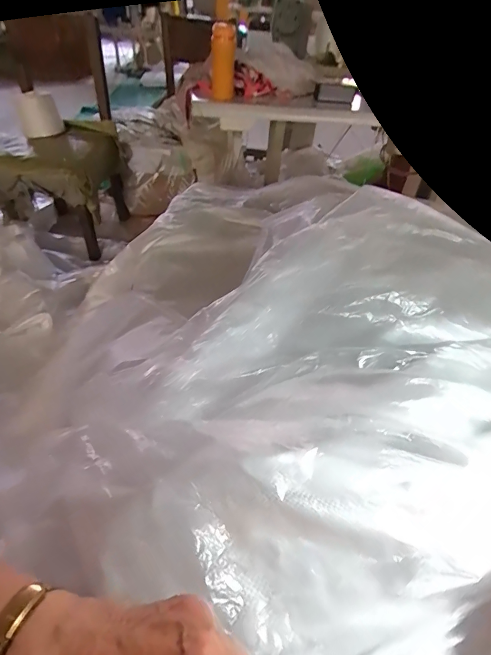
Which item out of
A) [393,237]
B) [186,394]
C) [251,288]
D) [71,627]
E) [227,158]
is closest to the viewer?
[71,627]

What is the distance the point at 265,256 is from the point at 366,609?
0.372 metres

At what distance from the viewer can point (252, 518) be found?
0.834ft

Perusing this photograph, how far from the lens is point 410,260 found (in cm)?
50.1

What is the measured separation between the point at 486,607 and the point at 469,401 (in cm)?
14.4

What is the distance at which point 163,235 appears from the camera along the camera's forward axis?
1.027 metres

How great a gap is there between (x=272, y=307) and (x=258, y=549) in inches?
10.32

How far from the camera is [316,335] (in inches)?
17.34

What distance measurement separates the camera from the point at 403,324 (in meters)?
0.425

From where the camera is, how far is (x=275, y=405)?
0.326m

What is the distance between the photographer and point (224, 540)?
25.5cm

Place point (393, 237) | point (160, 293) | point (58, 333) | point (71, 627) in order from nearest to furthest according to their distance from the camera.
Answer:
1. point (71, 627)
2. point (393, 237)
3. point (160, 293)
4. point (58, 333)

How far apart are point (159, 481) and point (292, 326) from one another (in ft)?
0.769

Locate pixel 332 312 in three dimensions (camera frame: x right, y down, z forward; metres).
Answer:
(0.101, -0.017, 0.440)

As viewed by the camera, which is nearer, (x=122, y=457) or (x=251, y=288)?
(x=122, y=457)

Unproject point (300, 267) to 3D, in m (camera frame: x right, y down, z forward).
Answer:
(0.067, -0.073, 0.462)

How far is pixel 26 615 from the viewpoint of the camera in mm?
203

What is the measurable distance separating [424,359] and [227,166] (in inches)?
62.23

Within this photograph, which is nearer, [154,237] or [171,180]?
[154,237]

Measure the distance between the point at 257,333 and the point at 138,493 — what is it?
0.221 meters

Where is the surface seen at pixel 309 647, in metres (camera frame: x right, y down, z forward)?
(0.040, 0.198, 0.235)

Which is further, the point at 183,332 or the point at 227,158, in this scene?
the point at 227,158

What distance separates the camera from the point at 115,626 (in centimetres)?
19.7
